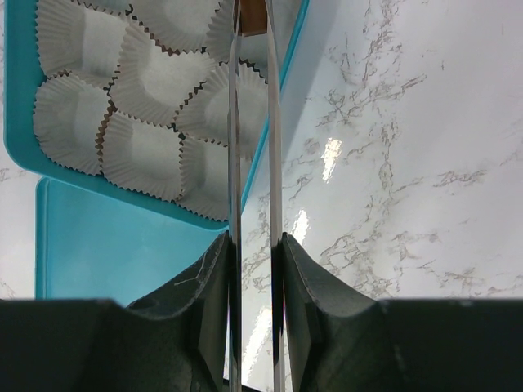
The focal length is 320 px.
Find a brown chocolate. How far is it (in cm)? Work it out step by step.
Pixel: (254, 19)
Edge pixels: (239, 18), (266, 18)
Size in pixels = 266 - 239 = 27 px
True size ~ 1.5 cm
Distance from the camera = focal length * true size / size in pixels = 320 * 1.5 / 27 = 17.8 cm
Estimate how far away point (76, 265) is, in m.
0.336
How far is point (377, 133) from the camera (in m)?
0.256
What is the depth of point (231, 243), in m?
0.132
